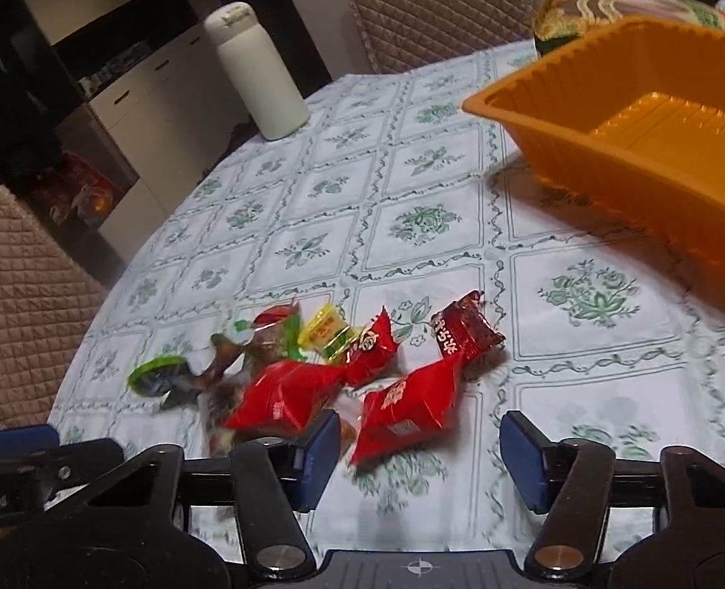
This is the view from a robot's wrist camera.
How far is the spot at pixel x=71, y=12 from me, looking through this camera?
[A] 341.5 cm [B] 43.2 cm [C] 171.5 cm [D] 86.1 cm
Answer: C
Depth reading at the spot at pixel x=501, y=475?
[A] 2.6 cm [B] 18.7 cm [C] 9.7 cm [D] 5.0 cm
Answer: B
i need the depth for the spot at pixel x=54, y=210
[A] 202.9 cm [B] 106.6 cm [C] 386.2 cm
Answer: A
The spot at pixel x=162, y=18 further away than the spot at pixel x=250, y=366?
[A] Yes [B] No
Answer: A
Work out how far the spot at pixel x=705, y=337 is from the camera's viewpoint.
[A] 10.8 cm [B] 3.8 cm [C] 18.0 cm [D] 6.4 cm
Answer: C
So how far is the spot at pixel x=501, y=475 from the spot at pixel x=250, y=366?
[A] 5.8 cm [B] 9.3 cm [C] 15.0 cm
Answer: C
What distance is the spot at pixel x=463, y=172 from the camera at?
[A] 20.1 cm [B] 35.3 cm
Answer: B
